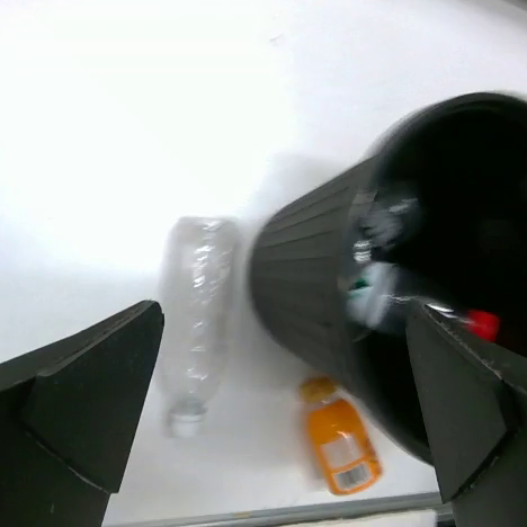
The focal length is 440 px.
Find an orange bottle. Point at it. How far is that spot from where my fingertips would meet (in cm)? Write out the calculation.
Where the fingertips would meet: at (281, 312), depth ~ 14.9 cm
Orange bottle: at (347, 459), depth ~ 45.4 cm
Forward = object depth - fingertip depth = 45.4 - 14.9 = 30.5 cm
Right of the fingertips ~ 5.7 cm
Down from the fingertips ~ 18.7 cm
Straight-line distance = sqrt(forward**2 + right**2 + down**2) = sqrt(30.5**2 + 5.7**2 + 18.7**2) = 36.2 cm
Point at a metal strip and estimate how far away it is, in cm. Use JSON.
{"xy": [430, 500], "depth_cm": 57.3}
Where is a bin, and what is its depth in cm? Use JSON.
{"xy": [517, 234], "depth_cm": 37.3}
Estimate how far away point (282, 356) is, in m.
0.498
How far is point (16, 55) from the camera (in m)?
0.402
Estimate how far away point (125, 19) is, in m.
0.439
